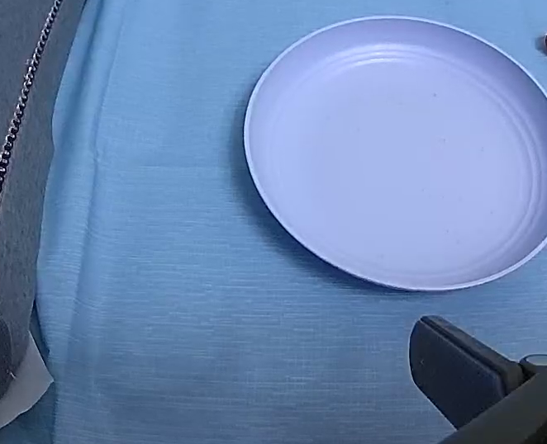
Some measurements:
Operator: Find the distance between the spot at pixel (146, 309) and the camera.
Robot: Around 0.320 meters
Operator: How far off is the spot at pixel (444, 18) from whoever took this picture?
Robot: Around 0.432 meters
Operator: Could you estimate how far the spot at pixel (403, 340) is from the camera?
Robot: Around 0.313 meters
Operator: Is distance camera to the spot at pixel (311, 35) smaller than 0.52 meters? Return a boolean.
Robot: True
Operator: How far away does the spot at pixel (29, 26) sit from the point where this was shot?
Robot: Around 0.352 meters
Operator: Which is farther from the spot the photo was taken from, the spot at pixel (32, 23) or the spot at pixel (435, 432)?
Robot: The spot at pixel (32, 23)
